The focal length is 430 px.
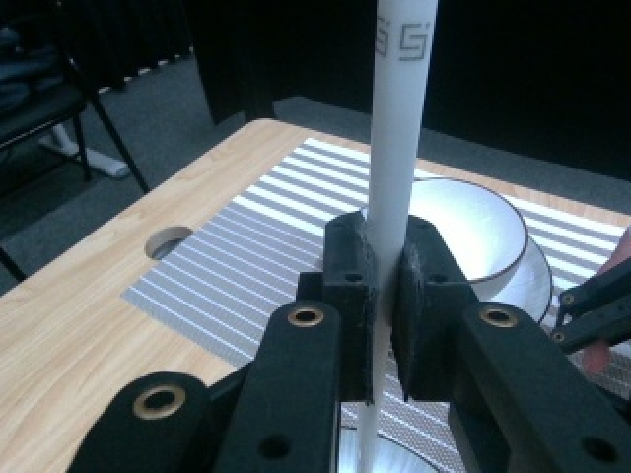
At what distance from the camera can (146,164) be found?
1.66 meters

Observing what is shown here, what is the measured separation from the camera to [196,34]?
1318 millimetres

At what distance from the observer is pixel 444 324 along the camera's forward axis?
77 mm

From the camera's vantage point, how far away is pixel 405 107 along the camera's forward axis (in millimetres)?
72

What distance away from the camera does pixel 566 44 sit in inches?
42.19

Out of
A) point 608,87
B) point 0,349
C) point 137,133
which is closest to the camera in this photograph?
point 0,349

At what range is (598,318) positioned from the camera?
0.720 ft

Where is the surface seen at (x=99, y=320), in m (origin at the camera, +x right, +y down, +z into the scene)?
(-0.181, 0.071, 0.369)

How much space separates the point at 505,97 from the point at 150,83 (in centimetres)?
175.8

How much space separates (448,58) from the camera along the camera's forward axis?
1.28m

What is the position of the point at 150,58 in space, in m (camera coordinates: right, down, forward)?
(-0.868, -0.943, 2.304)

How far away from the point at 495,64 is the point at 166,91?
1.57 m

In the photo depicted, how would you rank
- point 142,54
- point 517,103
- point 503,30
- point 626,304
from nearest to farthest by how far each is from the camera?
point 626,304 < point 503,30 < point 517,103 < point 142,54

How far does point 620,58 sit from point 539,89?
0.20 metres

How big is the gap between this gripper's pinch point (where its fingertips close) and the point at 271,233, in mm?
323

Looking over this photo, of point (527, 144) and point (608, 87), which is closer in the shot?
point (608, 87)

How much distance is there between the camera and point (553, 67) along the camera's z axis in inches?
44.23

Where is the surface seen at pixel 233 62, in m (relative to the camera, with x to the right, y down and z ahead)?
(-0.265, -0.568, 1.409)

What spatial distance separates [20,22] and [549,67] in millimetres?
1348

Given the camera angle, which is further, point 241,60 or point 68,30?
point 241,60

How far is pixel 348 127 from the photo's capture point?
157.1cm

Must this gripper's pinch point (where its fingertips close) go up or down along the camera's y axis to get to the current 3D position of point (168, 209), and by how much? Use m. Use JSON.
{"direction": "up", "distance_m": 0.036}

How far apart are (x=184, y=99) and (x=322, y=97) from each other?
79.1 cm

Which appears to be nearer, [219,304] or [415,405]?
[415,405]

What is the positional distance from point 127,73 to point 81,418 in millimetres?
2313

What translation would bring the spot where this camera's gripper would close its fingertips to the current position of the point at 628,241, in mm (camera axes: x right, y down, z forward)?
(163, -5, 121)

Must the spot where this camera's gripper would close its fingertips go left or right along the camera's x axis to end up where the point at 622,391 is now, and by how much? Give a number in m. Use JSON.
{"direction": "right", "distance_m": 0.196}
